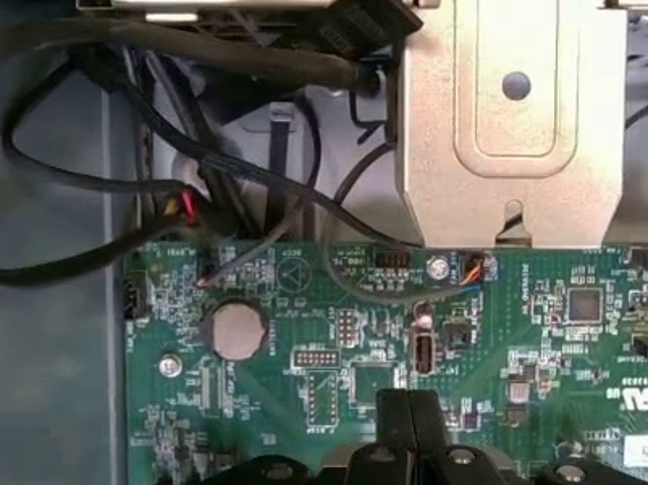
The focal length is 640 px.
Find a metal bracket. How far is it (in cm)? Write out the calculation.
Pixel: (516, 63)
Edges: (407, 49), (624, 55)
Size in pixels = sqrt((624 - 407)^2 + (55 - 49)^2) = 217 px
Actual size: about 4.7 cm
Depth = focal length * actual size / size in pixels = 640 * 4.7 / 217 = 13.9 cm
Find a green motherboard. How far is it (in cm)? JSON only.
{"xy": [574, 351], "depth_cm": 22.5}
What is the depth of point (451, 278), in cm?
22.4
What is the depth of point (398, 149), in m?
0.141
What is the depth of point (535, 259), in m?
0.223
